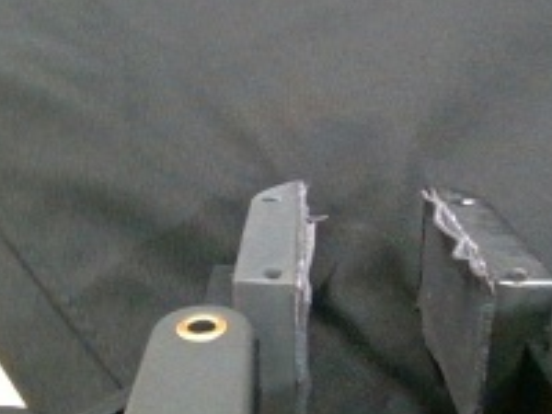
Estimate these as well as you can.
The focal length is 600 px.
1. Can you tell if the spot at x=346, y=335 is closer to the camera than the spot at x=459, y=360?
No.
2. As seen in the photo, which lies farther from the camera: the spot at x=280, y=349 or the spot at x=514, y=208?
It's the spot at x=514, y=208.
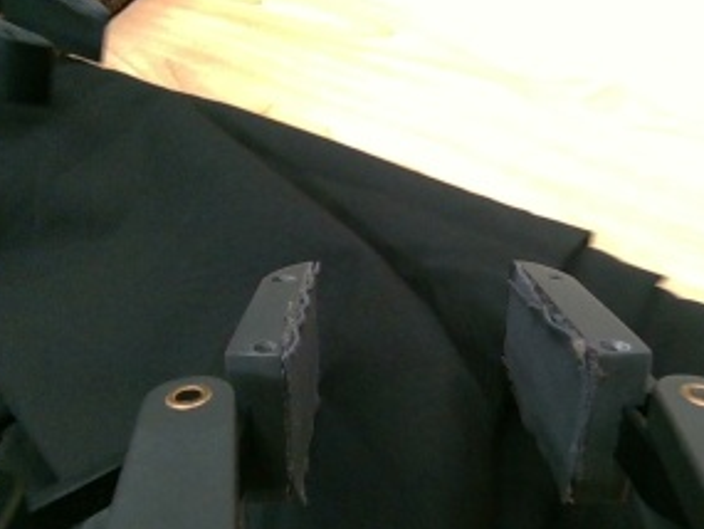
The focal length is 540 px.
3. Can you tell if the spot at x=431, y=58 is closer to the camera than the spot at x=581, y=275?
No.
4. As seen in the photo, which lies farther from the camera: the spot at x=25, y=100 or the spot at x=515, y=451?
It's the spot at x=25, y=100.
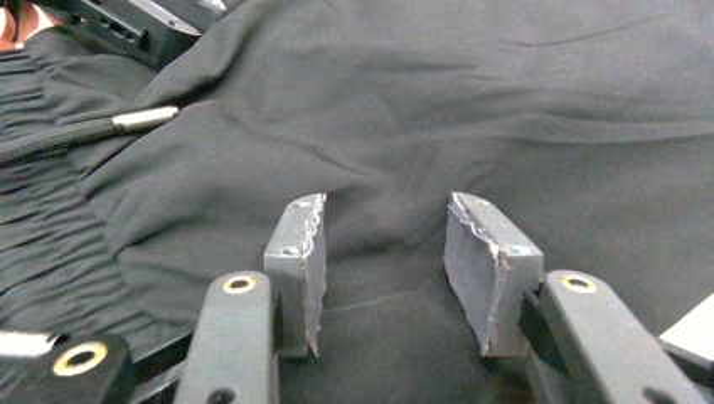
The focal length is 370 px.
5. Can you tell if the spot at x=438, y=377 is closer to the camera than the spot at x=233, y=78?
Yes.
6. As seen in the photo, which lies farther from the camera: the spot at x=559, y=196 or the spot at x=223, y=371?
It's the spot at x=559, y=196.
